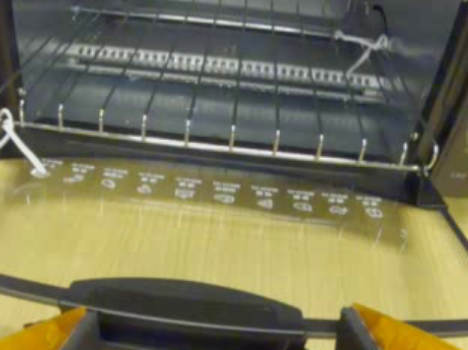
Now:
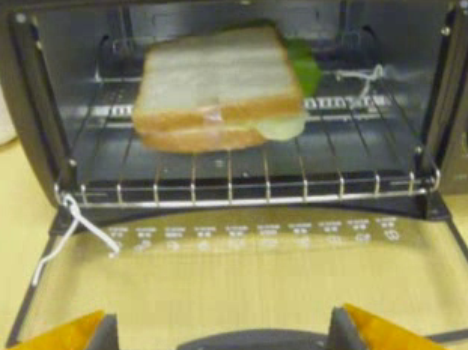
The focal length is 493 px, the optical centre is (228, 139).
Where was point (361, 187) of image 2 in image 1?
[344, 153]
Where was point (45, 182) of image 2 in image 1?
out of view
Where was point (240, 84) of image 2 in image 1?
moved
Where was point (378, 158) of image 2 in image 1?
[363, 136]
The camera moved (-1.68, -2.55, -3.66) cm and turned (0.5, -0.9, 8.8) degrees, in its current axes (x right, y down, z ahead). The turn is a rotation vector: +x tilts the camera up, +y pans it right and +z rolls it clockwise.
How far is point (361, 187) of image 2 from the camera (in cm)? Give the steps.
In image 1: (344, 153)
Lens distortion: too large to triangulate
Depth by eye ≈ 29.0 cm
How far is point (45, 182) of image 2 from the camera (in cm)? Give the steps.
In image 1: out of view, so can't triangulate
Depth by eye ≈ 27.8 cm
